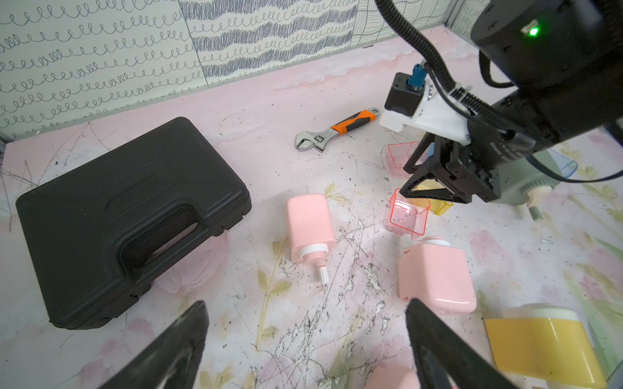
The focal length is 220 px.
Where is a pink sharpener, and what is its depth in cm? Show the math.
Location: (310, 222)
Edges: (290, 242), (334, 237)
Size in the image = √((334 - 290)² + (242 - 237)²) = 44 px
True size ≈ 5.2 cm
Depth = focal length · true size / size in the image = 220 · 5.2 / 44 = 26.0 cm
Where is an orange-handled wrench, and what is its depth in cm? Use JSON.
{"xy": [336, 130], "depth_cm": 43.0}
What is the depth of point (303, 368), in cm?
25.5
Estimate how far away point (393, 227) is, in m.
0.348
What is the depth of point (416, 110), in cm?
21.7
